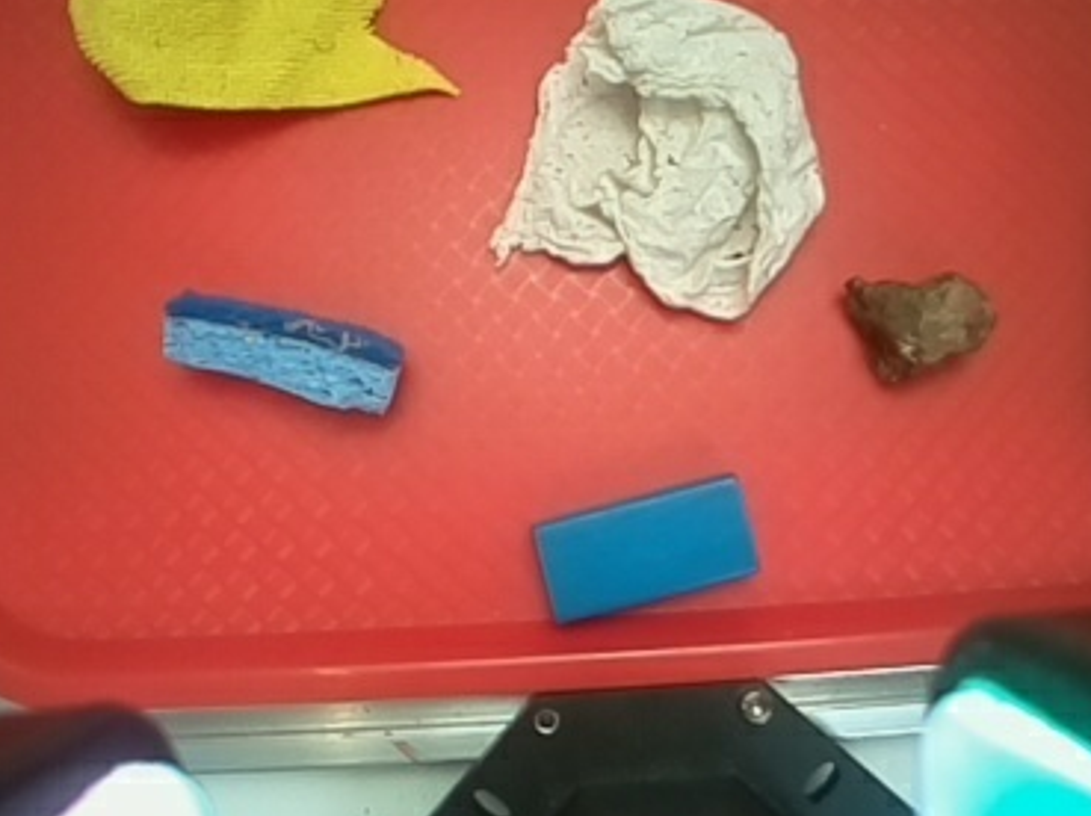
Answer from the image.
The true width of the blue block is 2.9 centimeters.
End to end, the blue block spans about 5.8 centimeters.
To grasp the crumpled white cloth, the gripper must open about 8.8 centimeters.
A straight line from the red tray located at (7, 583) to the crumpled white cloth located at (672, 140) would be 23.3 centimeters long.
